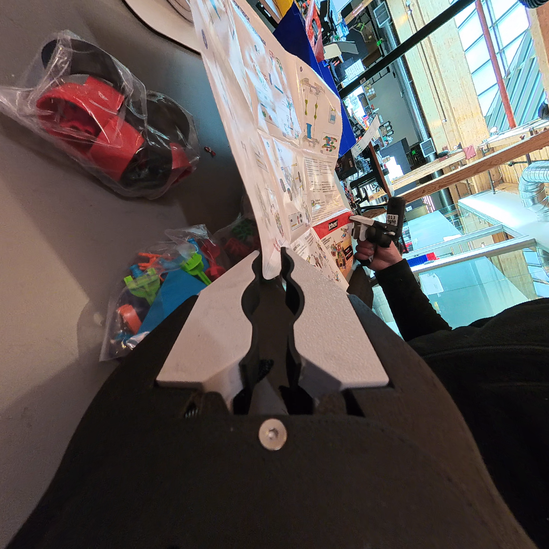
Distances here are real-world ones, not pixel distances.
[INFO] direct distance point 359,42–point 326,5: 2.99 m
[INFO] camera-to-point 359,42 distance: 4.48 m
[INFO] point 326,5 observed depth: 2.35 m
[INFO] measured depth of point 485,385: 0.27 m
[INFO] distance camera to point 523,12: 3.85 m
